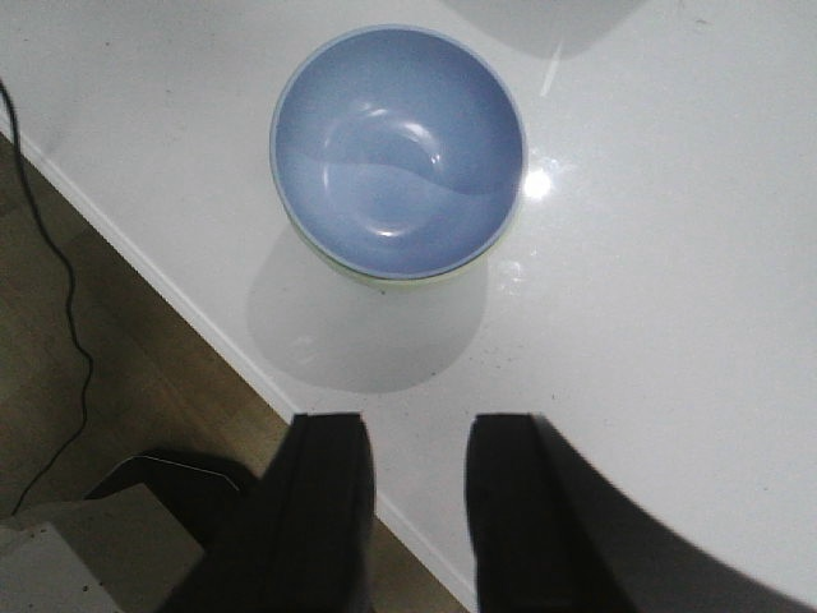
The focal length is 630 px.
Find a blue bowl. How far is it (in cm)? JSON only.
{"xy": [396, 134], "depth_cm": 38.7}
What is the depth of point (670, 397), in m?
0.36
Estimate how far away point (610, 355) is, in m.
0.37
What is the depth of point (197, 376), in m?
1.07
